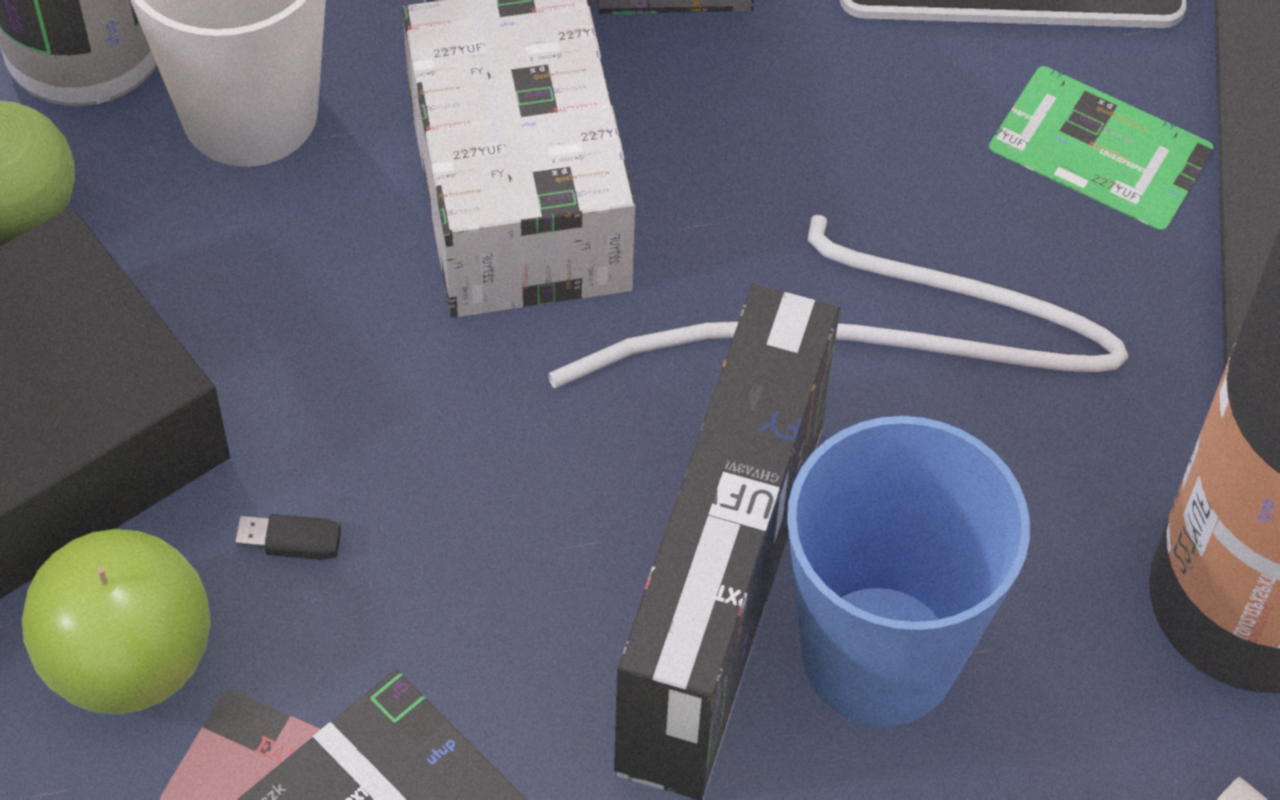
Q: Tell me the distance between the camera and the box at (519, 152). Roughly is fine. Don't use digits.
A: one hundred fifteen centimetres
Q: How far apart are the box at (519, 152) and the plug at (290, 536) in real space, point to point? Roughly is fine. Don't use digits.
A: eighteen centimetres
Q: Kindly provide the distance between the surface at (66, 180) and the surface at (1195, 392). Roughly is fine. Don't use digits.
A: forty-eight centimetres
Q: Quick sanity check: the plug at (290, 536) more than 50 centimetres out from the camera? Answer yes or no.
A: yes
